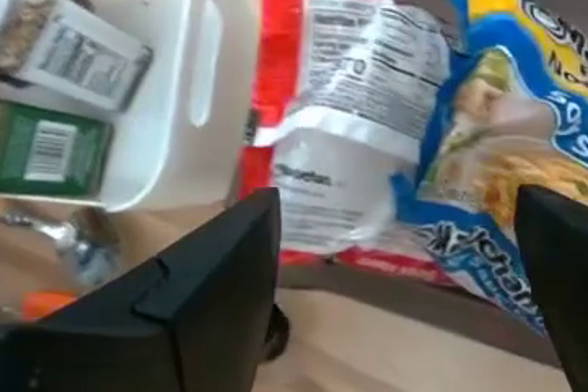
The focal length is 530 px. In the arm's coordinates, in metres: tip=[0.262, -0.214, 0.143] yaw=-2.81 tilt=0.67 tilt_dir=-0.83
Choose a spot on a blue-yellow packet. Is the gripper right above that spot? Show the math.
Blue-yellow packet: at (551, 119)
Spot straight below the gripper: (448, 229)
Gap right in the picture ≈ 0.033 m
Gap up in the picture ≈ 0.033 m
Picture right, in the arm's axes = (cos(yaw), sin(yaw)) = (cos(-2.81), sin(-2.81)) = (-0.946, -0.326)
Picture up, in the arm's axes = (-sin(yaw), cos(yaw)) = (0.326, -0.946)
Move = gap right × picture right + gap up × picture up = 0.033 × (-0.946, -0.326) + 0.033 × (0.326, -0.946) = (-0.020, -0.042) m
New position = tip + move = (0.262, -0.214) + (-0.020, -0.042) = (0.242, -0.256) m
Distance to move = √((-0.020)² + (-0.042)²) = 0.047 m
Lined up (within 0.02 m)? 0.047 ≥ 0.02, so no
